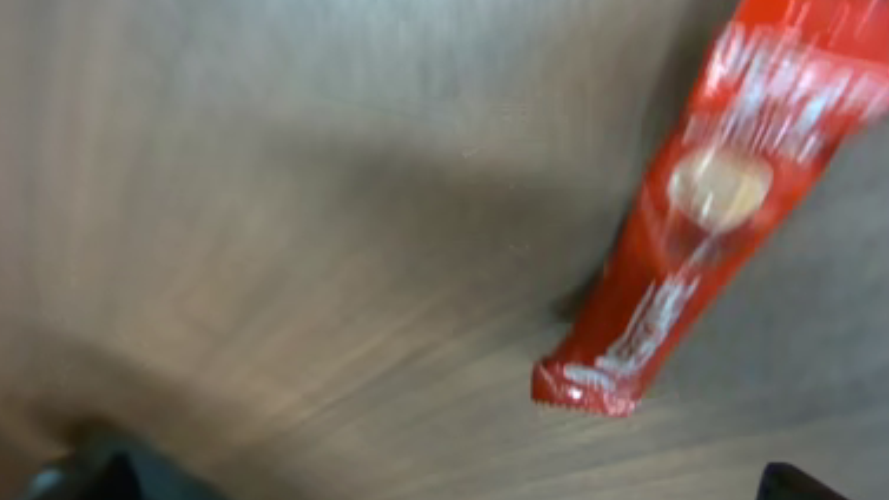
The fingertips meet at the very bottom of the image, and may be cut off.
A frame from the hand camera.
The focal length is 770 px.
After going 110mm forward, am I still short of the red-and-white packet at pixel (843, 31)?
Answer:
No
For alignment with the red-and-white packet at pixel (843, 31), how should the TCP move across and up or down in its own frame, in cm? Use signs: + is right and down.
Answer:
6.2, -4.8
